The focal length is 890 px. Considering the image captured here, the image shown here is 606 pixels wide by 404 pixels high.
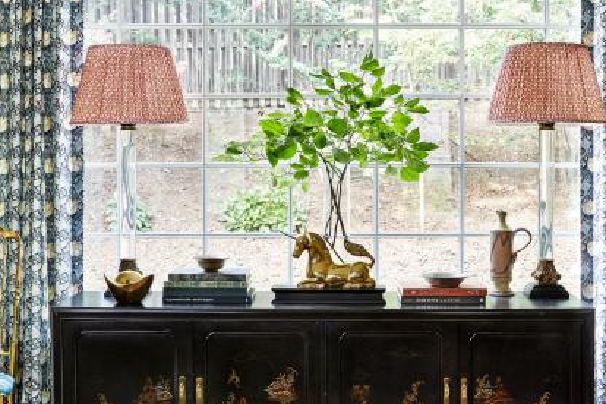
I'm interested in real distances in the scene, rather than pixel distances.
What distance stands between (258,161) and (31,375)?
4.50ft

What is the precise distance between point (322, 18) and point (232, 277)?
1.34m

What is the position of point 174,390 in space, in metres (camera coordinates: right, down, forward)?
(-0.50, 0.74, 3.52)

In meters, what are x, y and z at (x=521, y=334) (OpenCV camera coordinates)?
(0.86, 0.52, 3.45)

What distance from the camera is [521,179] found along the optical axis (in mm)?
4112

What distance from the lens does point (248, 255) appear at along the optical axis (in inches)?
164

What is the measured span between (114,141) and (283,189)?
2.68 feet

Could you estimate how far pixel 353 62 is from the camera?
411 cm

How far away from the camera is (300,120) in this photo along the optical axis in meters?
3.67

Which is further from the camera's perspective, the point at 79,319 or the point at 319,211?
the point at 319,211

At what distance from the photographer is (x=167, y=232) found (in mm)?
4171

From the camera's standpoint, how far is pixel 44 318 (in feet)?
12.9

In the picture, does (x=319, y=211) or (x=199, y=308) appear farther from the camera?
(x=319, y=211)

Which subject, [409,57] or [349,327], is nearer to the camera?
[349,327]

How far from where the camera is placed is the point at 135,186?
3981 millimetres

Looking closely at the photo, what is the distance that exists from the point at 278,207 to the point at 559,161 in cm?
133

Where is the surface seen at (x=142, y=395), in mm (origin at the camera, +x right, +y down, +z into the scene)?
(-630, 763, 3533)

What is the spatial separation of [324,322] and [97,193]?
1355mm

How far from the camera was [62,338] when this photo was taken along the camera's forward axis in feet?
11.6

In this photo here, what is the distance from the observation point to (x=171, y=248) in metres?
4.18

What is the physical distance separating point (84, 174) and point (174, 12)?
0.87m
